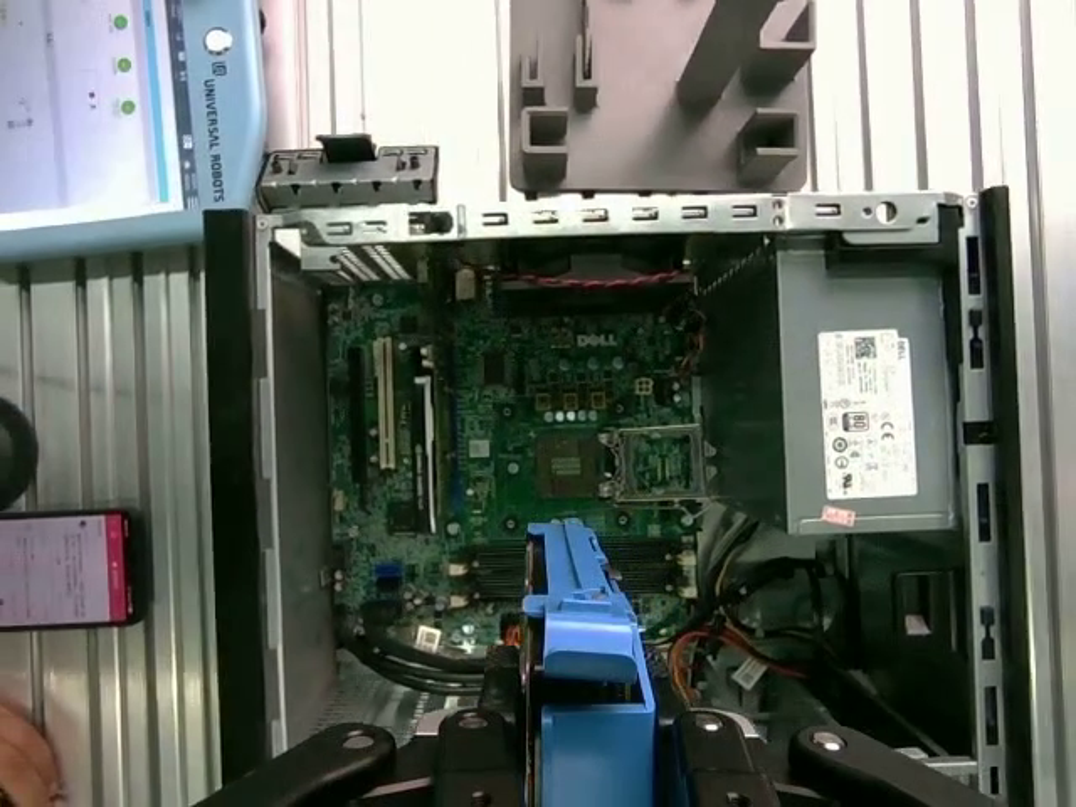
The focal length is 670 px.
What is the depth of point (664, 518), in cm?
44.6
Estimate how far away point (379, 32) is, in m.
0.47
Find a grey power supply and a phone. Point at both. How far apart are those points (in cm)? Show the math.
Grey power supply: at (859, 404), depth: about 30.7 cm
Phone: at (59, 570), depth: about 44.6 cm
Difference in the image plane: about 48.7 cm
Depth difference = 44.6 - 30.7 = 13.9 cm
Distance = sqrt(difference in the image plane^2 + depth difference^2) = sqrt(48.7^2 + 13.9^2) = 50.6 cm
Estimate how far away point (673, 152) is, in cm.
46.0
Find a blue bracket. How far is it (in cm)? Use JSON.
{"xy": [580, 638], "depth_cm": 12.7}
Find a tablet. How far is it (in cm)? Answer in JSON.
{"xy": [100, 100], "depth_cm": 43.3}
